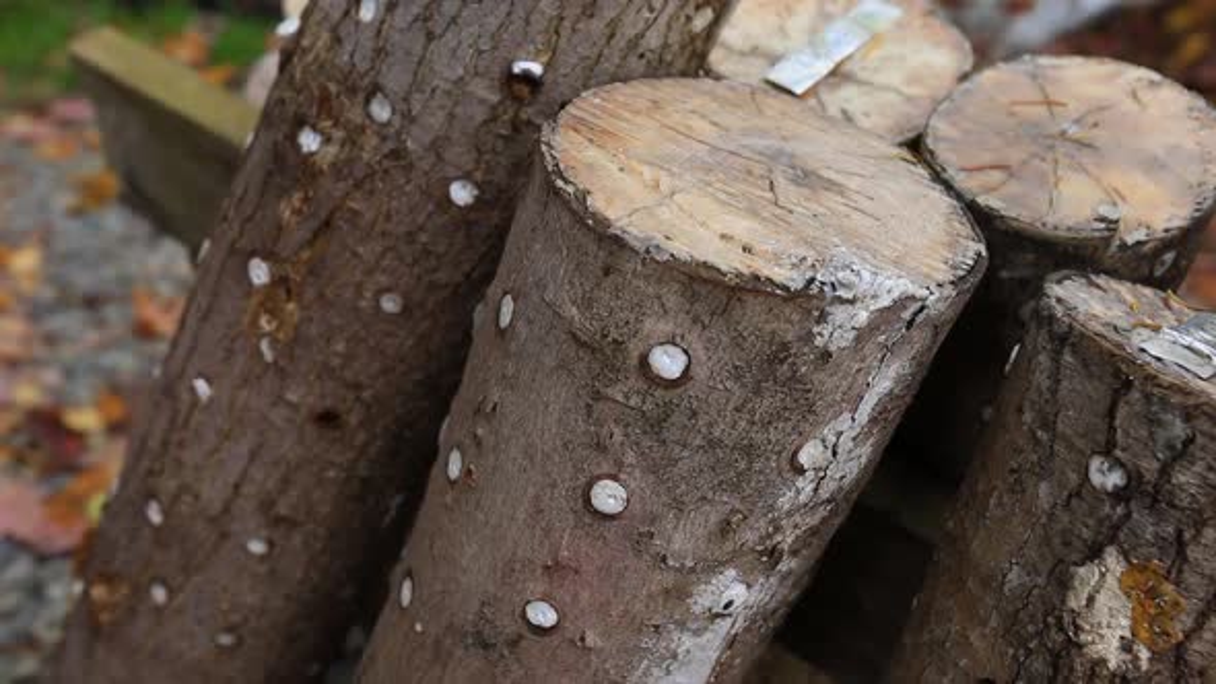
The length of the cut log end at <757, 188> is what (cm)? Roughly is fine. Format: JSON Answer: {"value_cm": 13}
